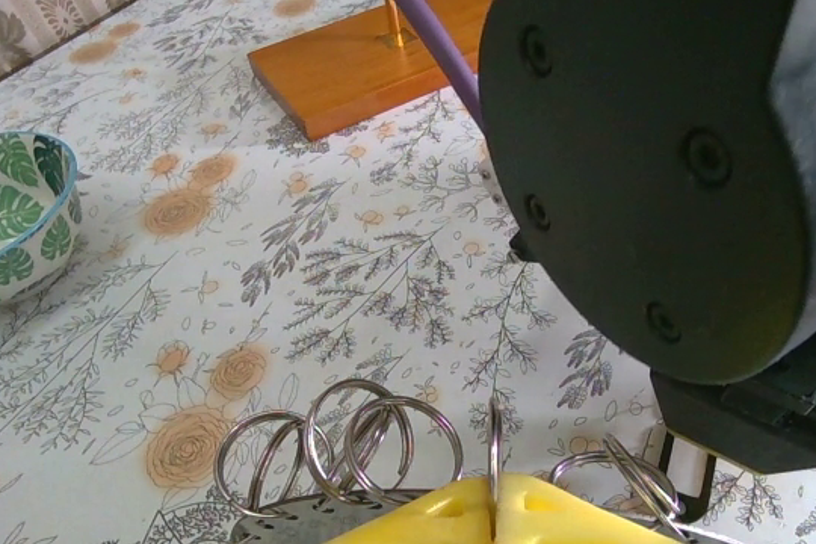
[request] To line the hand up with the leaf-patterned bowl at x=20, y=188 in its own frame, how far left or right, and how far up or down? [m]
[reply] left by 0.285 m, down by 0.027 m
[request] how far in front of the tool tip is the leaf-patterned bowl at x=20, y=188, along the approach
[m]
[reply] 0.276 m
